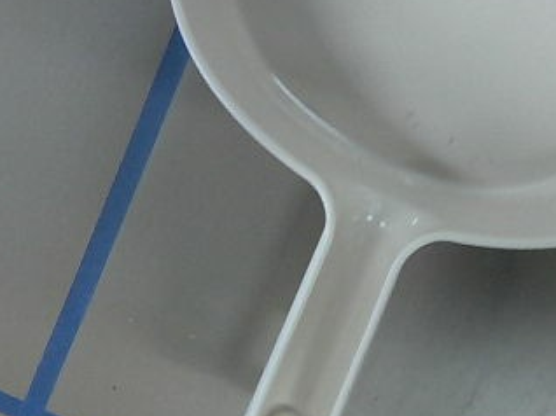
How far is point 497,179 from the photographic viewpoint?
0.329 m

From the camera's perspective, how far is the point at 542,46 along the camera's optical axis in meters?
0.321

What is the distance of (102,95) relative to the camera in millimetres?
348

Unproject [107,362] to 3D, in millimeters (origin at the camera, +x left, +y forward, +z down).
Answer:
(73, 363, 67)

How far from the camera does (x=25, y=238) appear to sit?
360 millimetres

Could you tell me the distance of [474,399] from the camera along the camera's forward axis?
0.347 m

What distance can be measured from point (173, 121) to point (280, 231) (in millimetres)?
62

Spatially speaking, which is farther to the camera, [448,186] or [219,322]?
[219,322]

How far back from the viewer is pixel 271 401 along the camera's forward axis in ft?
0.970

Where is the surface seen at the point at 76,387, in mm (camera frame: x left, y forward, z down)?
(87, 366, 78)

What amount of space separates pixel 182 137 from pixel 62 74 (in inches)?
2.10

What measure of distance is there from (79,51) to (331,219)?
129 mm

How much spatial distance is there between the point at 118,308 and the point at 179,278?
30mm

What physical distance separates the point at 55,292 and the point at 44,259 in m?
0.015

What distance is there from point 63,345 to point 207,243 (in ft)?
0.253

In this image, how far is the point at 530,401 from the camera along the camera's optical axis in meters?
0.344

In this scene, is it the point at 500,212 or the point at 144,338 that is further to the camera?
the point at 144,338

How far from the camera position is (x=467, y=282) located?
1.117 ft

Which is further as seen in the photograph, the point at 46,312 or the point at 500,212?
the point at 46,312

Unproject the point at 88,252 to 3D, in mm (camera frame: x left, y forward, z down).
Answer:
(79, 358, 19)

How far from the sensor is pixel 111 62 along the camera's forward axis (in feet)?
1.134
